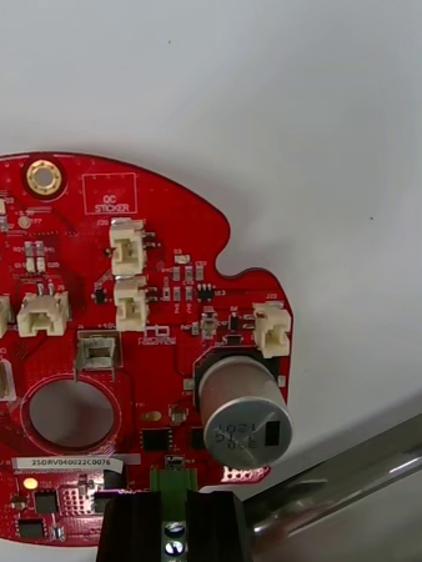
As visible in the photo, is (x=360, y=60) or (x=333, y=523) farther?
(x=333, y=523)

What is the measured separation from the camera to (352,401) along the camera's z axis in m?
0.134

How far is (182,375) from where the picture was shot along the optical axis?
0.342ft

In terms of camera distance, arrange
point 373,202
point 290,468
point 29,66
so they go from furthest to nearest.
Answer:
point 290,468 → point 373,202 → point 29,66

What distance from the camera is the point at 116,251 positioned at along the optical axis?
0.288 ft

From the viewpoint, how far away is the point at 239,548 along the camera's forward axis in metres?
0.088

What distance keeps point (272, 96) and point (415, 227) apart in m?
0.047

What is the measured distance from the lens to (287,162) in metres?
0.107

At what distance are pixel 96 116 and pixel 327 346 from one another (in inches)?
3.05

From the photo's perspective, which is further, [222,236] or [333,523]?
[333,523]

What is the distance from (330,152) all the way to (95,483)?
9.0 cm

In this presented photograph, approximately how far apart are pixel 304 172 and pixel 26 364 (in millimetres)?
71

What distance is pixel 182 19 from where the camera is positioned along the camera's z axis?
0.092m

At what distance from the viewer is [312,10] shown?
9.7 cm

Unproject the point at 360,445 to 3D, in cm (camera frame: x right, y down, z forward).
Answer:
(4.1, 4.6, 14.0)

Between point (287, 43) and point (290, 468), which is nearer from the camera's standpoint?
point (287, 43)

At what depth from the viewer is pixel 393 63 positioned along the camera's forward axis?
0.104 meters

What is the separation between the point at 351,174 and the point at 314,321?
0.118 feet

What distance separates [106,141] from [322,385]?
8.1 centimetres

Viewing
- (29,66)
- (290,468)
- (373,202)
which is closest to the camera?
(29,66)

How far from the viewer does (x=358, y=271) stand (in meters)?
0.120

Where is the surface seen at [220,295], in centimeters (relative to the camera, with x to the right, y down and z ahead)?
(0.2, 0.3, 10.1)

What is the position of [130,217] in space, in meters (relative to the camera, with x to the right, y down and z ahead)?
(-0.015, -0.012, 0.090)
